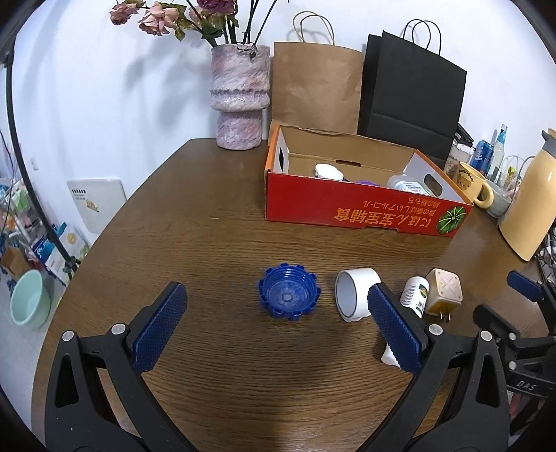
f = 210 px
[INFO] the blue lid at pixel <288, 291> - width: 0.052 m
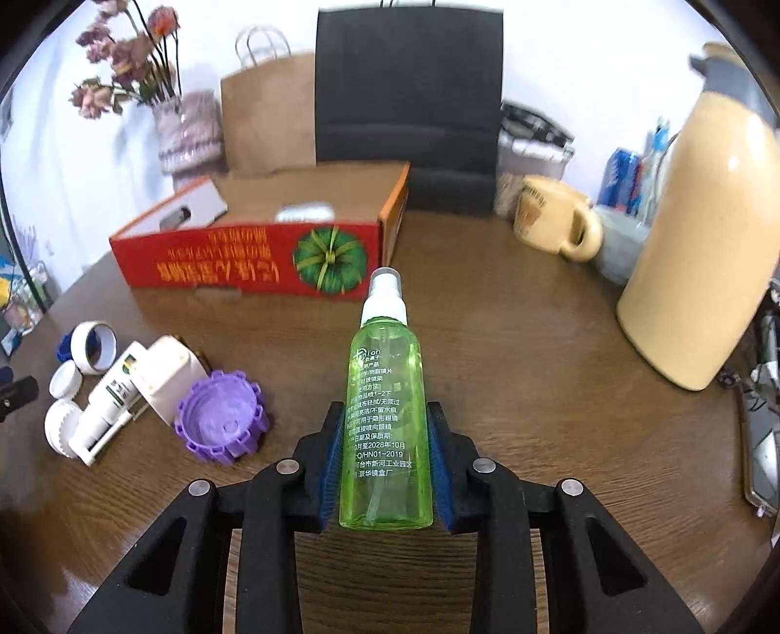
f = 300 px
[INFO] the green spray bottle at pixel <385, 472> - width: 0.028 m
